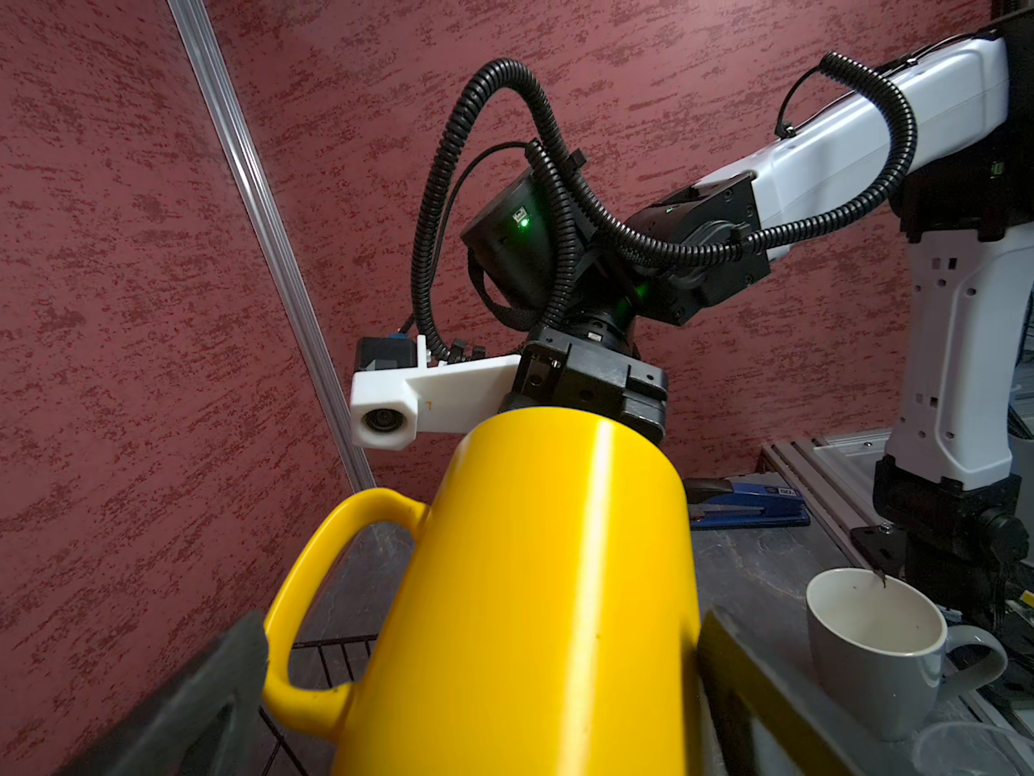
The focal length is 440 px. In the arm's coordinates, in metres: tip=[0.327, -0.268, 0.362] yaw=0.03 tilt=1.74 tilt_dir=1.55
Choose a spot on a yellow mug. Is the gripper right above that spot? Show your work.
Yellow mug: pixel (534, 658)
Going straight down, the gripper lands at: (481, 631)
Gap right in the image: about 0.011 m
Gap up in the image: about -0.013 m
Image right, in the arm's axes = (cos(yaw), sin(yaw)) = (cos(0.03), sin(0.03)) = (1.000, 0.030)
Image up, in the arm's axes = (-sin(yaw), cos(yaw)) = (-0.030, 1.000)
Move = gap right * image right + gap up * image up = 0.011 * (1.000, 0.030) + (-0.013) * (-0.030, 1.000) = (0.011, -0.013) m
Target = tip + move = (0.327, -0.268) + (0.011, -0.013) = (0.338, -0.281) m
Length of the move = sqrt(0.011^2 + (-0.013)^2) = 0.017 m
Lined up (within 0.02 m)? 0.017 < 0.02, so yes
